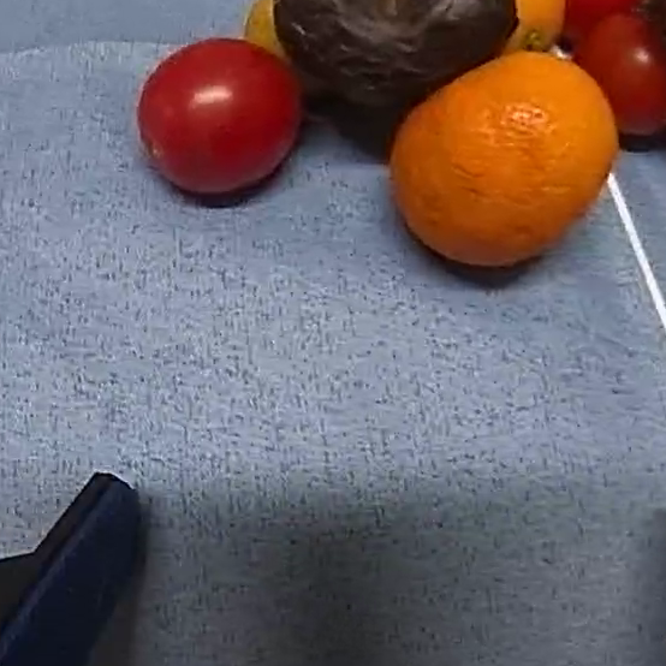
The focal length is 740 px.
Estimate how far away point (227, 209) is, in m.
0.145
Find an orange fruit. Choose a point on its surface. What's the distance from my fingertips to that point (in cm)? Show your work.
Where the fingertips would meet: pixel (428, 473), depth ≈ 13.1 cm
Orange fruit: pixel (498, 164), depth ≈ 12.2 cm
Ahead = object depth − fingertip depth = 12.2 − 13.1 = -0.9 cm
Right of the fingertips ≈ 1.2 cm
Down from the fingertips ≈ -5.4 cm
Distance = √(ahead² + right² + down²) = √((-0.9)² + 1.2² + (-5.4)²) = 5.6 cm
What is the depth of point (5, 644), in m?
0.067
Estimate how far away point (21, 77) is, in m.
0.150
